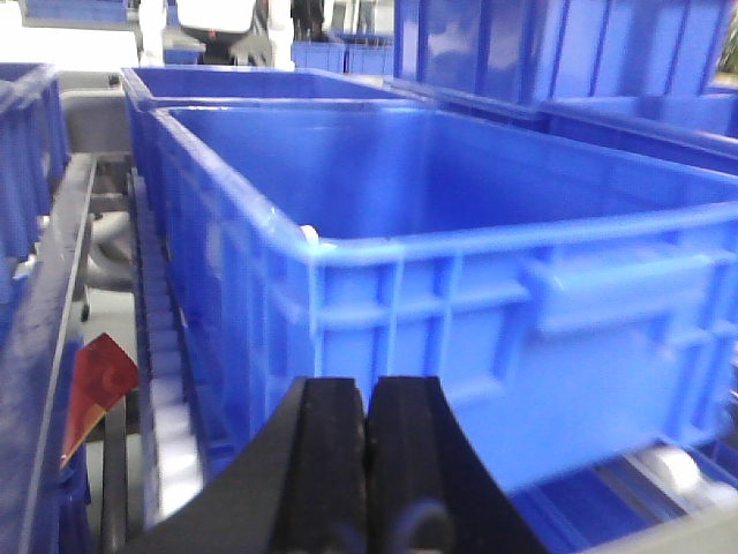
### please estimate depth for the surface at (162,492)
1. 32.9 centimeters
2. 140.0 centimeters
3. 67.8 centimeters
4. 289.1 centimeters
1

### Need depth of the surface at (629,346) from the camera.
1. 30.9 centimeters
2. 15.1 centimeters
1

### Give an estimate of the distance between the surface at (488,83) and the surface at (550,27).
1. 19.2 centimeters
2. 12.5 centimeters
2

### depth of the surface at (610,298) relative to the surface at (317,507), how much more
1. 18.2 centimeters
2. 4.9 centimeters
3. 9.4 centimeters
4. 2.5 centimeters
1

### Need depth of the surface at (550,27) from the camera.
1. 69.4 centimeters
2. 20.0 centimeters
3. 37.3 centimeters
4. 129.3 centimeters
1

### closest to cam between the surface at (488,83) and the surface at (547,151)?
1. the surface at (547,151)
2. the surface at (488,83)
1

